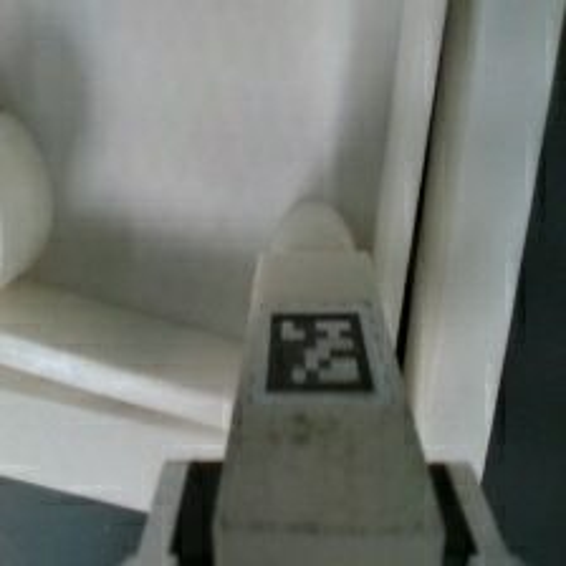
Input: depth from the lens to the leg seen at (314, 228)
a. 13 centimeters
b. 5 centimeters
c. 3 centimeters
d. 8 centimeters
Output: a. 13 centimeters
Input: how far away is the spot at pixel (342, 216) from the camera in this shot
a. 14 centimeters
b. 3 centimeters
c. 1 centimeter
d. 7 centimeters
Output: a. 14 centimeters
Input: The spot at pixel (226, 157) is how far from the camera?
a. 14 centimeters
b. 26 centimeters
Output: a. 14 centimeters
